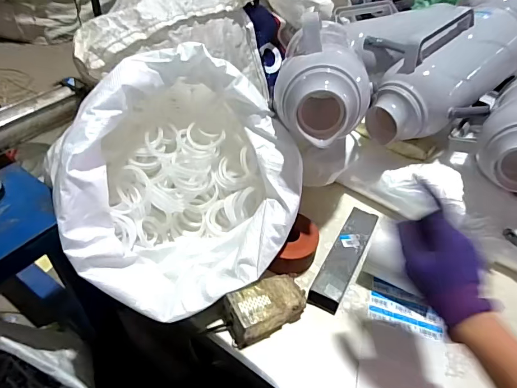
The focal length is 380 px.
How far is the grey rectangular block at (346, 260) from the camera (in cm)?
61.5
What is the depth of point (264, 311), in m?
0.508
